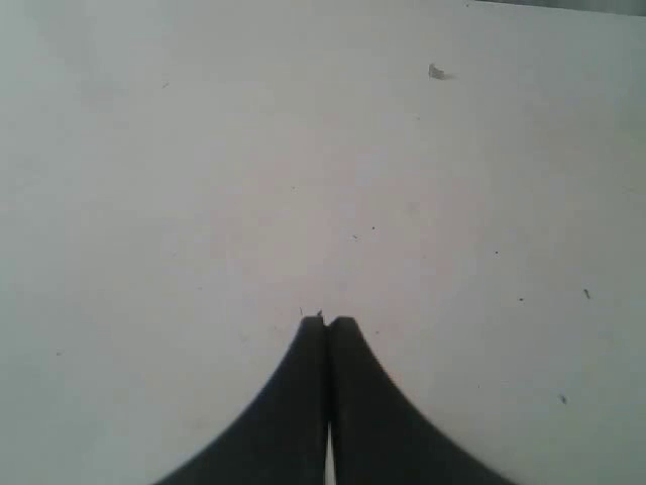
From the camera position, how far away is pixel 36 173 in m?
0.364

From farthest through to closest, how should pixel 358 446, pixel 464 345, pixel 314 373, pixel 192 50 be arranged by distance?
pixel 192 50
pixel 464 345
pixel 314 373
pixel 358 446

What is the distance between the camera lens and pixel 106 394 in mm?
245

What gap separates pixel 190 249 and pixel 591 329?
0.789 ft

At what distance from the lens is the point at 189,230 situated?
1.067ft

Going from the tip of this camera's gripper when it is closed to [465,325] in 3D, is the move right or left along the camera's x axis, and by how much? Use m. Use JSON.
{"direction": "right", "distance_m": 0.079}

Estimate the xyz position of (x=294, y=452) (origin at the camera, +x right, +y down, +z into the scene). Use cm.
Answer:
(-0.4, 3.0, 6.6)

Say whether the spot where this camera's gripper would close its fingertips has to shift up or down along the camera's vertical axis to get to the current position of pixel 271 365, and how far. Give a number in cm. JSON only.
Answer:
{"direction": "down", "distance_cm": 4.3}

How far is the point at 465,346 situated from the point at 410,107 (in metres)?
0.247

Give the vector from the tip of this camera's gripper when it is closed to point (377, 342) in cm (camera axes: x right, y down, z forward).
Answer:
(2.8, 3.4, 15.0)

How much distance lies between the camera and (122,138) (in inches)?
15.70

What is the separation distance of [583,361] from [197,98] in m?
0.361

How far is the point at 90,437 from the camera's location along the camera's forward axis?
23.1 centimetres

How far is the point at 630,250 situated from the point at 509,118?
160 millimetres

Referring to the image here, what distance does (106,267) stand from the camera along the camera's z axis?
0.990 ft

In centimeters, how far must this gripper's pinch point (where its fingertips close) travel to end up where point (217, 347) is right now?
16.0

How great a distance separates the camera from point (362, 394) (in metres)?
0.082

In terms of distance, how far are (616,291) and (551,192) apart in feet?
0.299

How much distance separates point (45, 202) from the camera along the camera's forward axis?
0.341m

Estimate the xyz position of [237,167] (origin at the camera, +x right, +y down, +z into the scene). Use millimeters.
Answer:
(-64, -40, 377)

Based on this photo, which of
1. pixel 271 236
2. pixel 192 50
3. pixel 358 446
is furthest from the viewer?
pixel 192 50

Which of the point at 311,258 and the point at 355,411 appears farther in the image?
the point at 311,258

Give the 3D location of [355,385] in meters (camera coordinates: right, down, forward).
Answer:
(0.006, 0.028, 0.085)

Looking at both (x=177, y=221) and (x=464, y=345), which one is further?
(x=177, y=221)

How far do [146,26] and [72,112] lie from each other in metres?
0.186

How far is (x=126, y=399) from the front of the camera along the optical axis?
24.4cm

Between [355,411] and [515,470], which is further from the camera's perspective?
[515,470]
